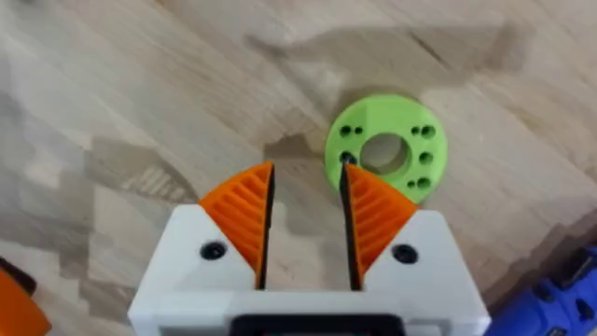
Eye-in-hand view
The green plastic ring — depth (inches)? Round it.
10 in.
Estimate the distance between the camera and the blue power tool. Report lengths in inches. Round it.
10 in.
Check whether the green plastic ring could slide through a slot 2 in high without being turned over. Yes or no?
Yes.
